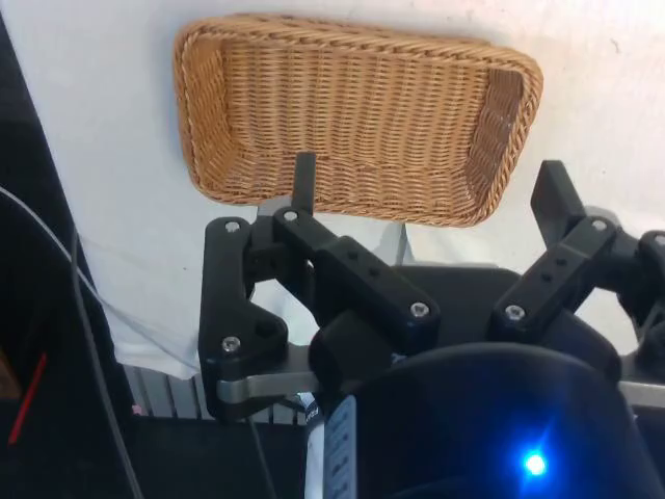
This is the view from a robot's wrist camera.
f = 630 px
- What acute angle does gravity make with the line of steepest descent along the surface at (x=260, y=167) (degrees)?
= 31
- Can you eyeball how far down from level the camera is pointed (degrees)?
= 44
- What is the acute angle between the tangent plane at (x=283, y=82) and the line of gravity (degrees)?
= 89
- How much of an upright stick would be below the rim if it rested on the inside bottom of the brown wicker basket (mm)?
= 52
